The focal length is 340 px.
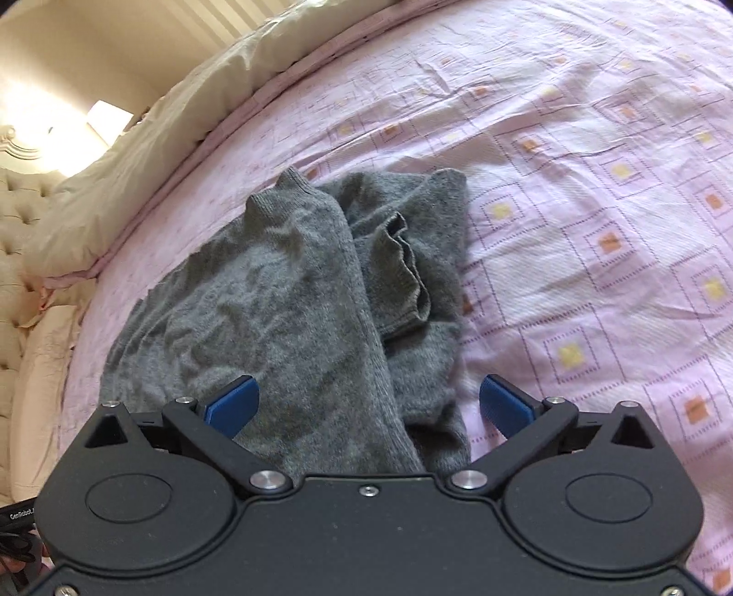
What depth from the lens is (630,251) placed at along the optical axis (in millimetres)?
129

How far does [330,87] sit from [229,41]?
190.0 centimetres

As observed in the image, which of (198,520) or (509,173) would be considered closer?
(198,520)

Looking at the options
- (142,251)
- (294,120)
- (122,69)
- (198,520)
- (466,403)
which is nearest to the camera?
(198,520)

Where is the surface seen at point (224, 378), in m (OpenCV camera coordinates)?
(-0.099, 0.051, 0.211)

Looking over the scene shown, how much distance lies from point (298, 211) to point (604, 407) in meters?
0.23

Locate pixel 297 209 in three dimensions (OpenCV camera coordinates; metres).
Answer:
(-0.056, -0.069, 0.247)

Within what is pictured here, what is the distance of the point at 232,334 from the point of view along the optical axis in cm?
22.8

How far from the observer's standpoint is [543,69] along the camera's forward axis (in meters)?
0.21

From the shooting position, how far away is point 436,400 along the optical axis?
134mm

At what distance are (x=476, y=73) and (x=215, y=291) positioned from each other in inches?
11.69

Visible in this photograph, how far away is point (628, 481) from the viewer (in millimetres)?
46

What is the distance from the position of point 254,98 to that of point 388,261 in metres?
0.51

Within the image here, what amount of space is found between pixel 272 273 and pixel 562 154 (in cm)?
20.8

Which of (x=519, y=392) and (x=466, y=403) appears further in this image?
(x=466, y=403)

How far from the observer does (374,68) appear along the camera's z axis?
0.35 m

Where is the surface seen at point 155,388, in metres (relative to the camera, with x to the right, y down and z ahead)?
(-0.196, 0.078, 0.259)

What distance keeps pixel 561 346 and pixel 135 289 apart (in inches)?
21.96

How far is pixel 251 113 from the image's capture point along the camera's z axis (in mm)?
507

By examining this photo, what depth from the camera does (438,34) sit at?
0.33 metres

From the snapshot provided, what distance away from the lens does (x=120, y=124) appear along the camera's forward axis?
130.7 centimetres

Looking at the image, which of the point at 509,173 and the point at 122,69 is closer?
the point at 509,173

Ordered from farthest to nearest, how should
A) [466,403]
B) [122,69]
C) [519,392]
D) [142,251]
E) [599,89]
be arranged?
[122,69], [142,251], [599,89], [466,403], [519,392]
